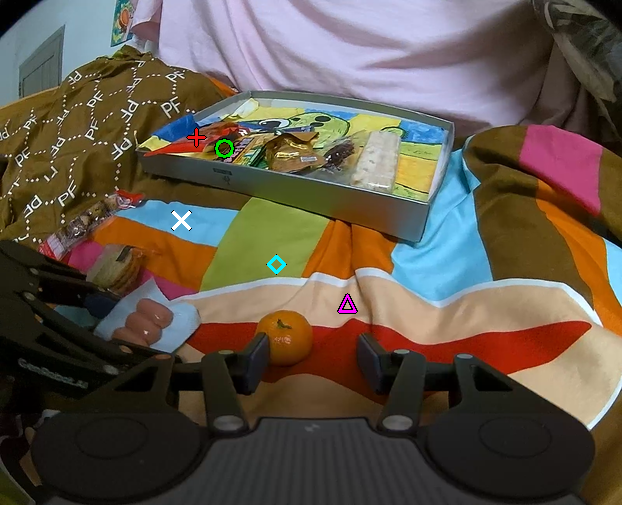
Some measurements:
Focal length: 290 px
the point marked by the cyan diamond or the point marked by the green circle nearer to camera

The point marked by the cyan diamond

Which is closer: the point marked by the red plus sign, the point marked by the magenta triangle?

The point marked by the magenta triangle

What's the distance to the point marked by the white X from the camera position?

Approximately 9.6 inches

